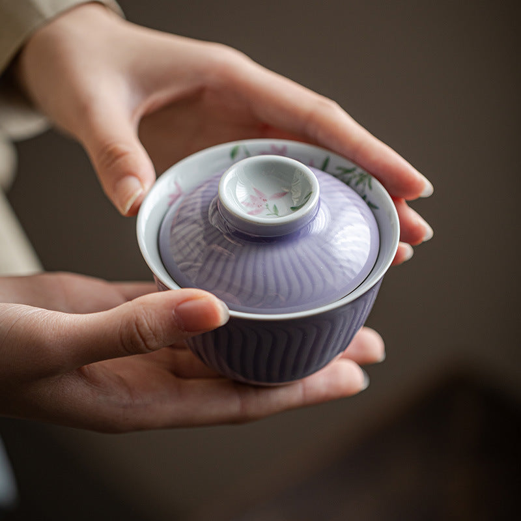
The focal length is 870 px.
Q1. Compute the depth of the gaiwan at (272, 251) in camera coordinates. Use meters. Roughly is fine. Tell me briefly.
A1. In this image, the depth of the gaiwan at (272, 251) is roughly 0.31 m.

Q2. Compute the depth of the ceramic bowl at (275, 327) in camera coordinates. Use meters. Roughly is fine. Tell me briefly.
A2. In this image, the depth of the ceramic bowl at (275, 327) is roughly 0.30 m.

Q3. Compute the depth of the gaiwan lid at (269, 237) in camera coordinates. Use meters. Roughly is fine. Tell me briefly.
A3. In this image, the depth of the gaiwan lid at (269, 237) is roughly 0.31 m.

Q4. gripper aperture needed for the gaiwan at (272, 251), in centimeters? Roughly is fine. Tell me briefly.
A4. A grasp on the gaiwan at (272, 251) requires a jaw opening of about 9 cm.

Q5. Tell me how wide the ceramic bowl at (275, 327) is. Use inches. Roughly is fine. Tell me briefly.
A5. The breadth of the ceramic bowl at (275, 327) is about 4 in.

